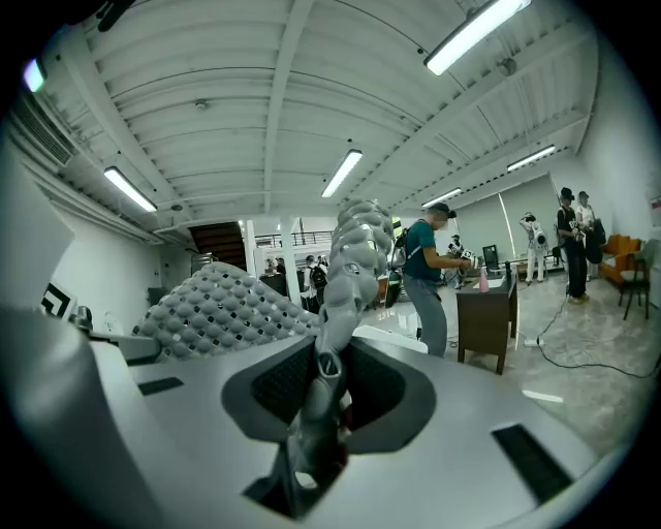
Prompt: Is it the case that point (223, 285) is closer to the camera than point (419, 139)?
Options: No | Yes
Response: Yes

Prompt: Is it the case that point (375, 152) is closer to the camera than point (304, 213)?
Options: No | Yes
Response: Yes

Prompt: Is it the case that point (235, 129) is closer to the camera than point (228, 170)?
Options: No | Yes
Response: Yes

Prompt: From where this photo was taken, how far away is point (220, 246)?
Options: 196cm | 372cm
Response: 372cm

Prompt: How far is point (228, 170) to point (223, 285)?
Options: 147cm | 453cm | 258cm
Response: 258cm

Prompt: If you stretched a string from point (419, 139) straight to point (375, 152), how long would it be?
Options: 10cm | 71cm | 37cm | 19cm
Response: 71cm

